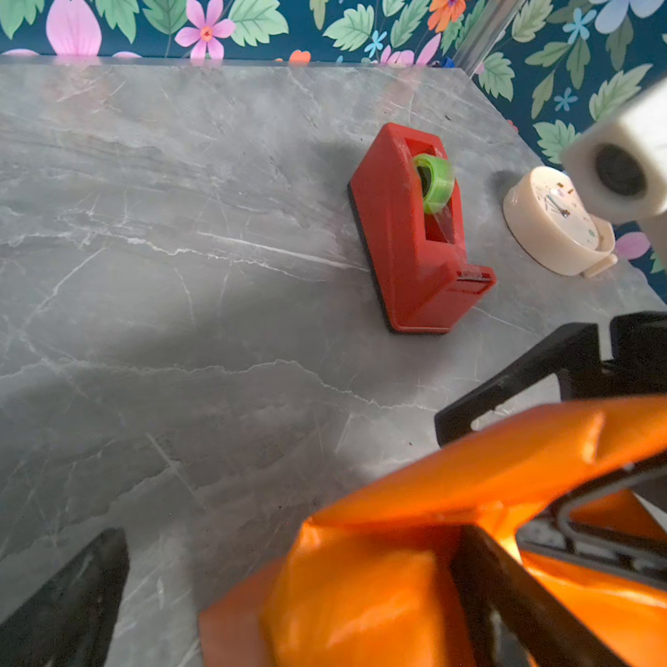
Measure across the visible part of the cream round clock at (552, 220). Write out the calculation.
Real size ≈ 13.8 cm
Edges: (518, 182), (599, 273)
Size in pixels = √((599 - 518)² + (273 - 182)²) = 122 px
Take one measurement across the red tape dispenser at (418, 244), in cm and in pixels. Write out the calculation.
Real size ≈ 16.2 cm
Edges: (375, 136), (452, 326)
Size in pixels = √((452 - 375)² + (326 - 136)²) = 205 px
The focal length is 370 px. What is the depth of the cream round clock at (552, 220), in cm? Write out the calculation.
Depth = focal length · real size / size in pixels = 370 · 13.8 / 122 = 41.9 cm
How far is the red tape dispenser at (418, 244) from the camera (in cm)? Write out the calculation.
Depth = focal length · real size / size in pixels = 370 · 16.2 / 205 = 29.2 cm
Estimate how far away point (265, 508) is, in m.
0.209
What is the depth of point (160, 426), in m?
0.208
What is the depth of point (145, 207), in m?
0.267
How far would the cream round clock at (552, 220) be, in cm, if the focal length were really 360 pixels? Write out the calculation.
Depth = focal length · real size / size in pixels = 360 · 13.8 / 122 = 40.7 cm
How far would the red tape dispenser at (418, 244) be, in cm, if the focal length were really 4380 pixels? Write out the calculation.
Depth = focal length · real size / size in pixels = 4380 · 16.2 / 205 = 346.1 cm
